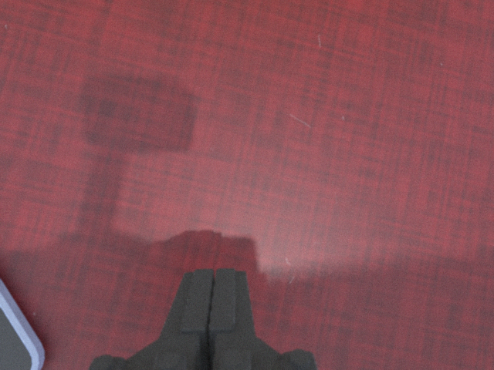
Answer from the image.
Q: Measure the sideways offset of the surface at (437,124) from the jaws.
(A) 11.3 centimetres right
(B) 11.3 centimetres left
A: (A)
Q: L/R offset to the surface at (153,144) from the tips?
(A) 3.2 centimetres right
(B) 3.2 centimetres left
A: (B)
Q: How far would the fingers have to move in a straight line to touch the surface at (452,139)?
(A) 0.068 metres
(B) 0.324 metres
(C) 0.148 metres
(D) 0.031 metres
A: (C)
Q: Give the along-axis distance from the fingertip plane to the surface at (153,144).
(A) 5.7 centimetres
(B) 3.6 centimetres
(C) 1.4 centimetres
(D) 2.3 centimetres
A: (A)
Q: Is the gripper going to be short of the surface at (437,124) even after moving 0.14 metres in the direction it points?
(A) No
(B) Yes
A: (A)
